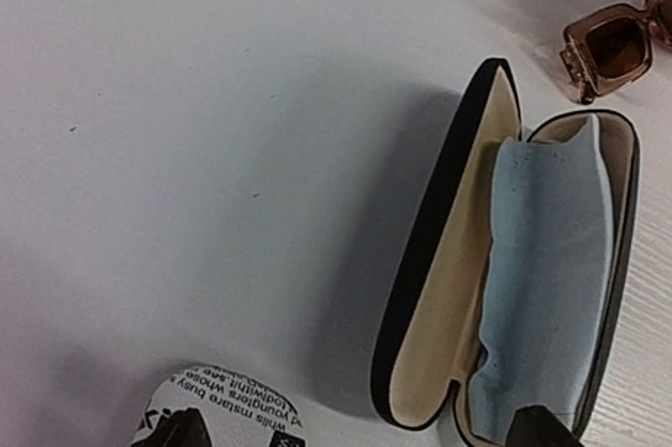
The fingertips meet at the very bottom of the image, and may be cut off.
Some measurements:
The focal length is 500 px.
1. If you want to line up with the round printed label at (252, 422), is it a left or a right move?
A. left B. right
A. left
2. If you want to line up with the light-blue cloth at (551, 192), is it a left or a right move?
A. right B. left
A. right
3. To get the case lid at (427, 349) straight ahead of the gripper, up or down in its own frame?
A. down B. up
A. down
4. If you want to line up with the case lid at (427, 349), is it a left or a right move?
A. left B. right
B. right
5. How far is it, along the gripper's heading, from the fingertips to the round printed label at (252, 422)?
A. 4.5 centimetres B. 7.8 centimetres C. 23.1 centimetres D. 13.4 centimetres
A. 4.5 centimetres
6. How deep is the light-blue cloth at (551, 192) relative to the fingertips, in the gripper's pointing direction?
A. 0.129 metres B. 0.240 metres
A. 0.129 metres
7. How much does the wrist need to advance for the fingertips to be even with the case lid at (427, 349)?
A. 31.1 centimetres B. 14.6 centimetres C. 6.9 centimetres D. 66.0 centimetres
C. 6.9 centimetres
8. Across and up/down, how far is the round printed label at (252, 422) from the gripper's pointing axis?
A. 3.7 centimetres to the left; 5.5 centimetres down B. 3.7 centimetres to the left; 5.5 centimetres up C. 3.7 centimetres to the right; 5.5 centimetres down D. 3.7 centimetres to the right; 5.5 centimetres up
A. 3.7 centimetres to the left; 5.5 centimetres down
